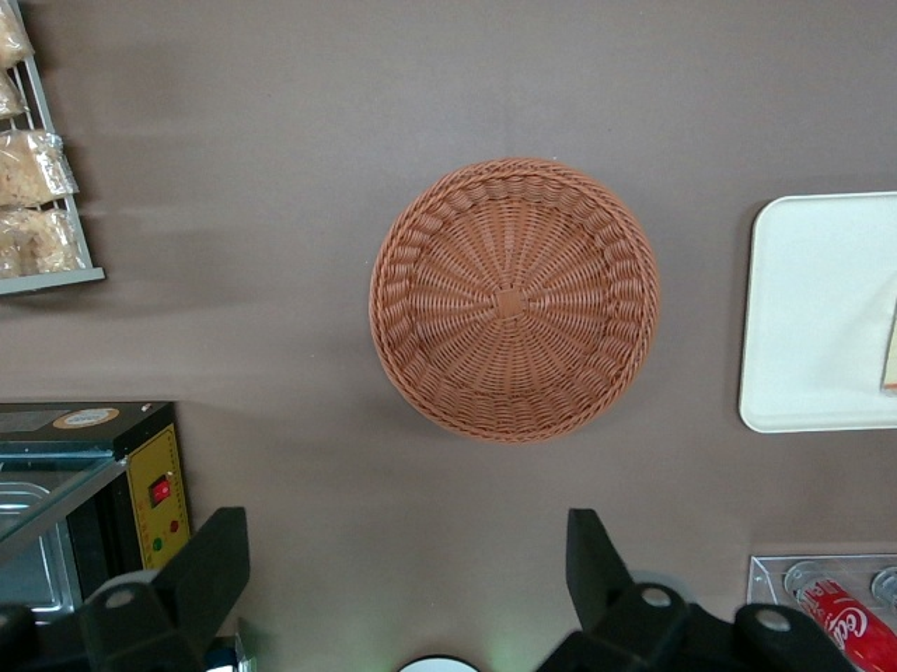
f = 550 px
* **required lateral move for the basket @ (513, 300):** Right
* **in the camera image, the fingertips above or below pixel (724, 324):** Below
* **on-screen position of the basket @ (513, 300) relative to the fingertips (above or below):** Above
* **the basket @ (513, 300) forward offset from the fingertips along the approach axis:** 44 cm
